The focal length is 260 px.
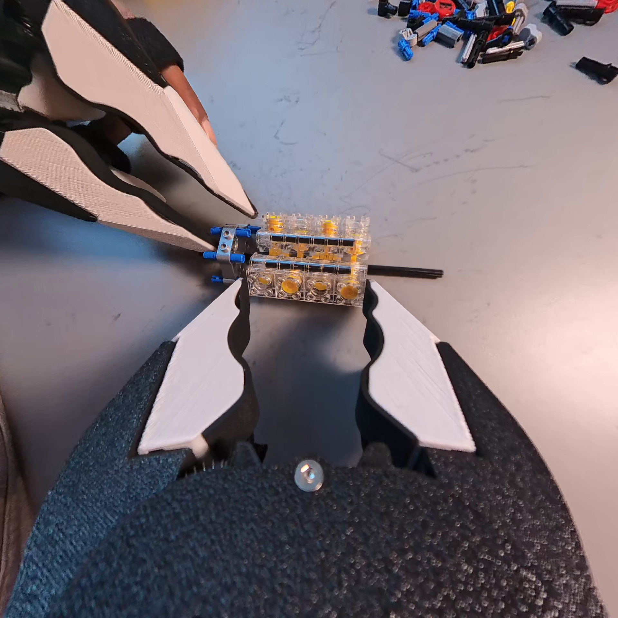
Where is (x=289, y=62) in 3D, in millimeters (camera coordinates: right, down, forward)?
(-16, -199, 209)

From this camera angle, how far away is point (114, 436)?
0.062 m

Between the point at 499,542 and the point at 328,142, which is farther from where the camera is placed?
the point at 328,142

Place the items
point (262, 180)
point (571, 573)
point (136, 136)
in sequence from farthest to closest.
point (136, 136), point (262, 180), point (571, 573)

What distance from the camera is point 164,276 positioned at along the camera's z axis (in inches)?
7.00

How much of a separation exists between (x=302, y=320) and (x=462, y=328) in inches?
3.56

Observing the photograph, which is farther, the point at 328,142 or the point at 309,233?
the point at 328,142

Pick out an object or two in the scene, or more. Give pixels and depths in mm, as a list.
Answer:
- small toy-brick assembly [309,264]: 142 mm
- thin black axle [404,271]: 154 mm
- grey table [435,167]: 170 mm

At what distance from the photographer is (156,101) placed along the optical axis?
116 millimetres

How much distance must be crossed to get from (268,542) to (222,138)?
239 millimetres

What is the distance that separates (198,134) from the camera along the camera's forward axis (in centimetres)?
12.7

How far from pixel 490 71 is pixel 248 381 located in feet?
0.849

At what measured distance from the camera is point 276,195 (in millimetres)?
181

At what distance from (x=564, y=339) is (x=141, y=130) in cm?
23.5

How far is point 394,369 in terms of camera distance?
8.1 centimetres

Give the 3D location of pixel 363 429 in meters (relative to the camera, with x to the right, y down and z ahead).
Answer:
(0.016, 0.036, 0.077)

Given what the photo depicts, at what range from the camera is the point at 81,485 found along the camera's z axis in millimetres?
54

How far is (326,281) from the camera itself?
13.9 cm
